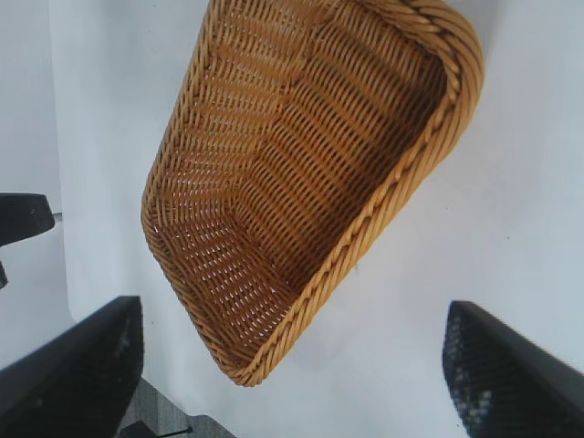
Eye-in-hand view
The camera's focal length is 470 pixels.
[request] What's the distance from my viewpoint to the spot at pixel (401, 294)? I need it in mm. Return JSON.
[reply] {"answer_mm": 320}
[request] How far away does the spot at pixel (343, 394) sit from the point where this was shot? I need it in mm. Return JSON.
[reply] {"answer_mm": 362}
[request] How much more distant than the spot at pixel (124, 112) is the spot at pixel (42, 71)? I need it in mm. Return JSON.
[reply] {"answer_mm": 122}
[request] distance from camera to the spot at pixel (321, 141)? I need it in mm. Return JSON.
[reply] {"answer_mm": 351}
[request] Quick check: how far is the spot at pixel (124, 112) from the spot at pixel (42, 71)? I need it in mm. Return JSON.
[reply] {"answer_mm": 217}
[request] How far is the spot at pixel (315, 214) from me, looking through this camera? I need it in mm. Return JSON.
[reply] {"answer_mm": 361}
